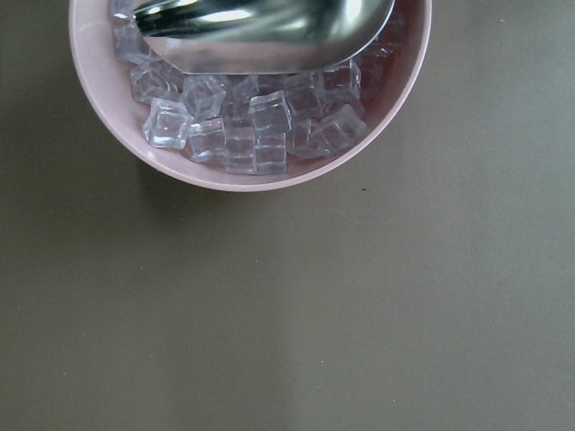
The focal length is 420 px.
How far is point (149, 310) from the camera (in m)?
0.323
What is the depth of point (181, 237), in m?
0.324
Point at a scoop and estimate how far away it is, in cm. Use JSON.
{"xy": [202, 36], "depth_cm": 23.4}
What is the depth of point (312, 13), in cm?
21.3
